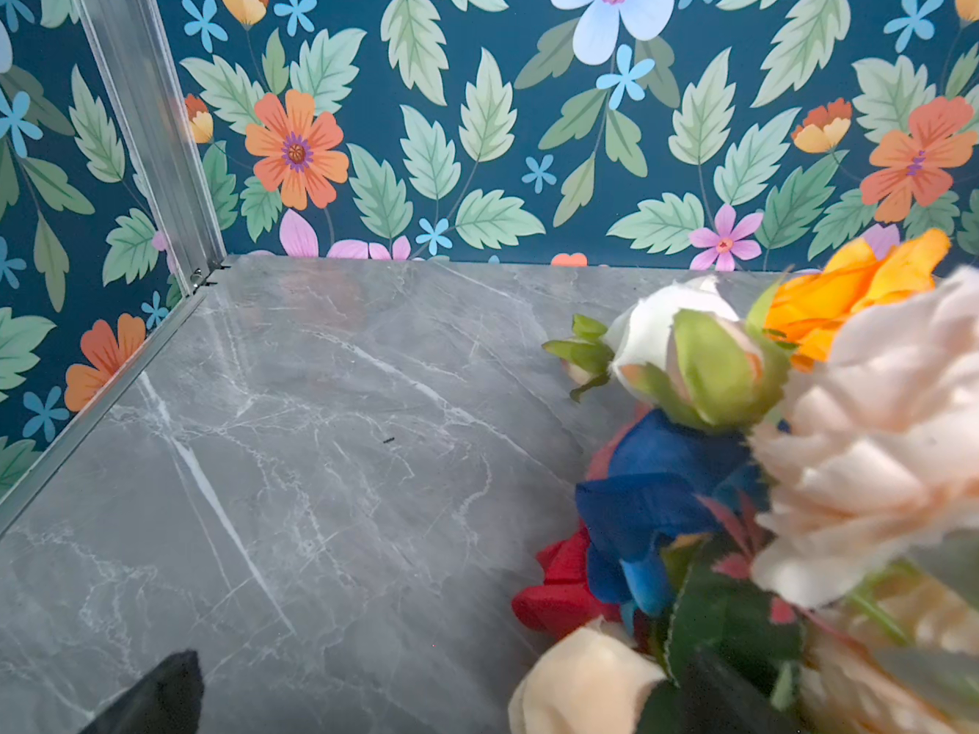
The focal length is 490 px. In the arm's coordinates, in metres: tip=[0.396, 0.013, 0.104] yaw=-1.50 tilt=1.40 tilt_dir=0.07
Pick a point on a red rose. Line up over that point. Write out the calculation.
Red rose: at (558, 605)
Where the gripper would land: below the image
Error right in the image: about 0.038 m
Error up in the image: about 0.046 m
Image right, in the arm's axes = (cos(yaw), sin(yaw)) = (cos(-1.50), sin(-1.50)) = (0.071, -0.997)
Image up, in the arm's axes = (-sin(yaw), cos(yaw)) = (0.997, 0.071)
Move = error right * image right + error up * image up = 0.038 * (0.071, -0.997) + 0.046 * (0.997, 0.071) = (0.049, -0.035) m
Goal = tip + move = (0.396, 0.013) + (0.049, -0.035) = (0.445, -0.022) m
Length of the move = sqrt(0.049^2 + (-0.035)^2) = 0.060 m
Lined up before moving (within 0.02 m)? 0.060 >= 0.02, so no
